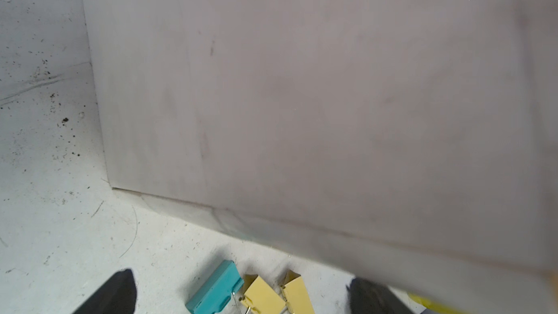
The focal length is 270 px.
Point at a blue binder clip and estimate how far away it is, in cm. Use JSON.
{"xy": [211, 297], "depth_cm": 23.8}
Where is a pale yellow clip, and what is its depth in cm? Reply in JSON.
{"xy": [295, 290], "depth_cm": 30.5}
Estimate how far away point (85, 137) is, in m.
0.203
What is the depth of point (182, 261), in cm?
23.9
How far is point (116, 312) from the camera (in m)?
0.082
